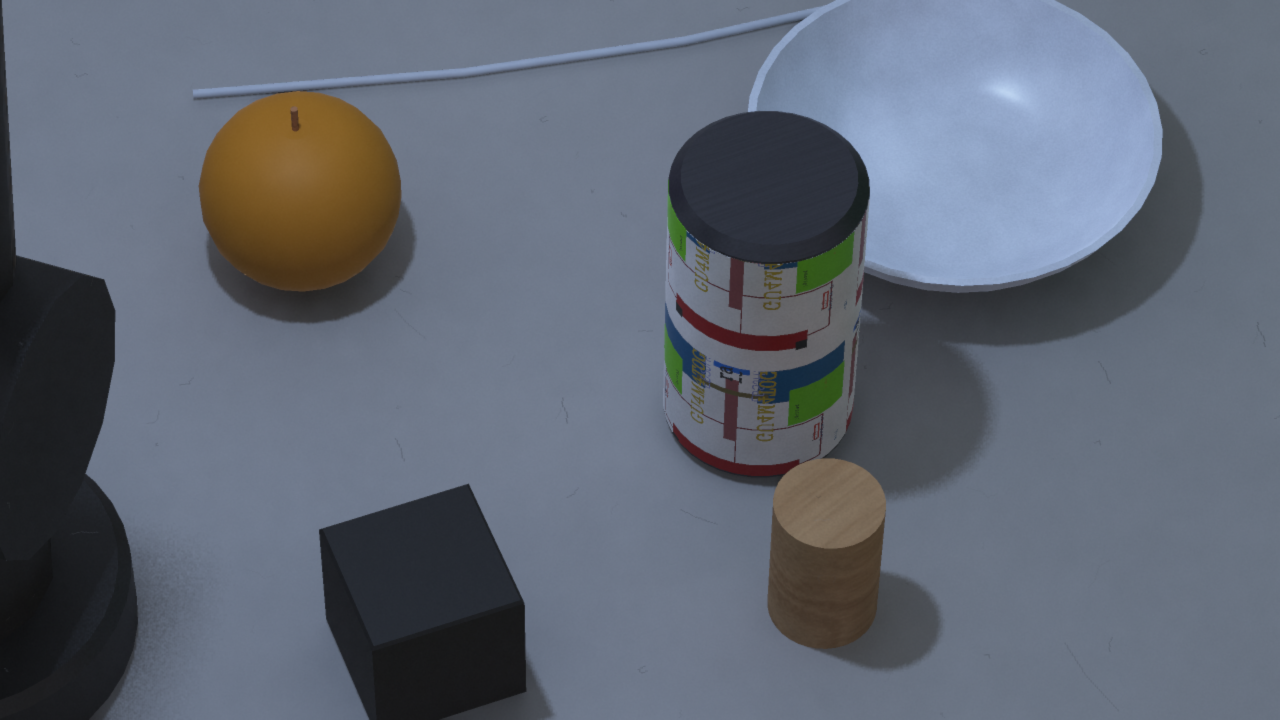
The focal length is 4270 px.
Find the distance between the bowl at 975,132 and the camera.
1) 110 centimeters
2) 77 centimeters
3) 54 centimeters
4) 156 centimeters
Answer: 4
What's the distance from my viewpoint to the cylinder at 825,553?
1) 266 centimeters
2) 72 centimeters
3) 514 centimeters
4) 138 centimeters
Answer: 4
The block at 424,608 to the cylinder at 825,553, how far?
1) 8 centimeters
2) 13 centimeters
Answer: 2
